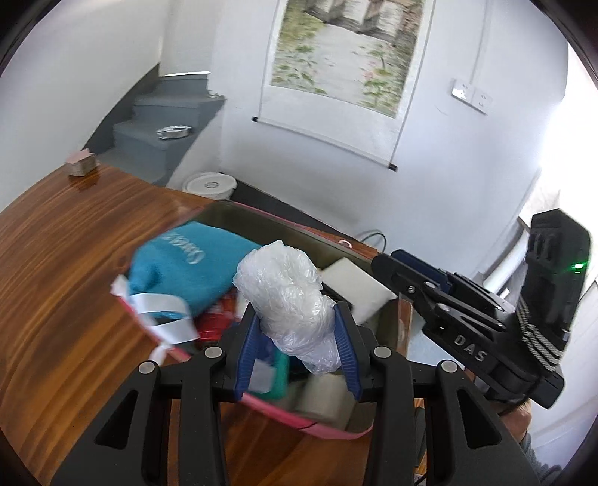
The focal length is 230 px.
Where in the image do you see a pink-rimmed box, and how far from the camera (in cm)?
(321,430), 12 centimetres
the depth at the surface at (141,176)? Round it.
approximately 108 centimetres
checking depth order, the surface at (287,61) or the surface at (444,134) nearer the camera?
the surface at (444,134)
